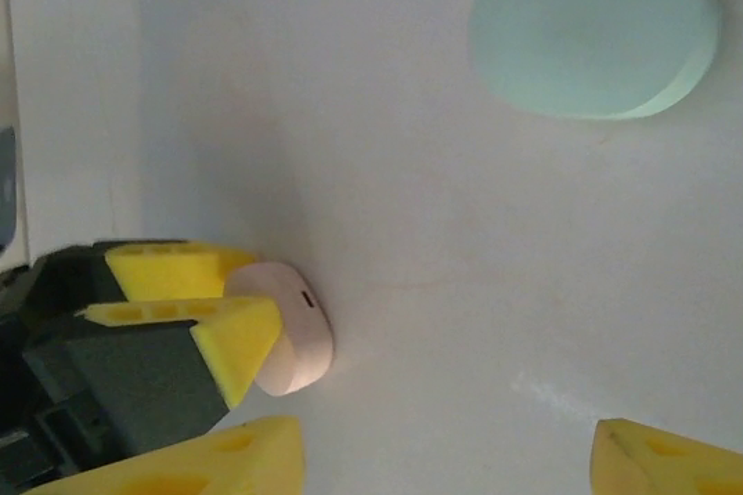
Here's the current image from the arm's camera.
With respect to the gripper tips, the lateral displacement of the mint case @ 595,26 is 33 millimeters to the right.
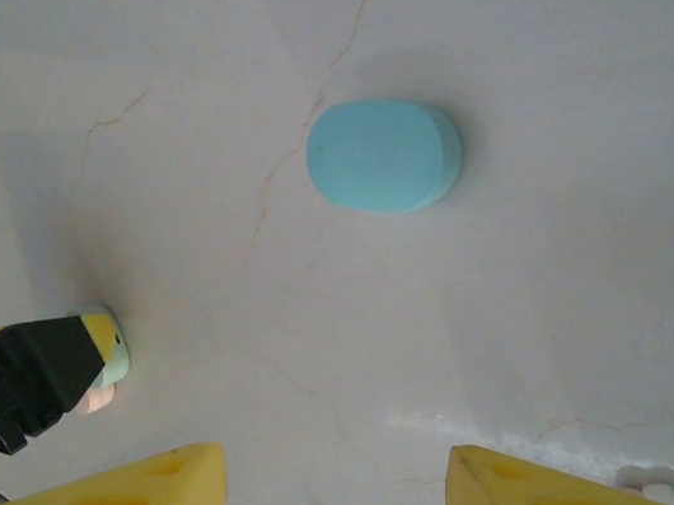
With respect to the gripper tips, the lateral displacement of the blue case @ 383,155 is 17 millimeters to the right.
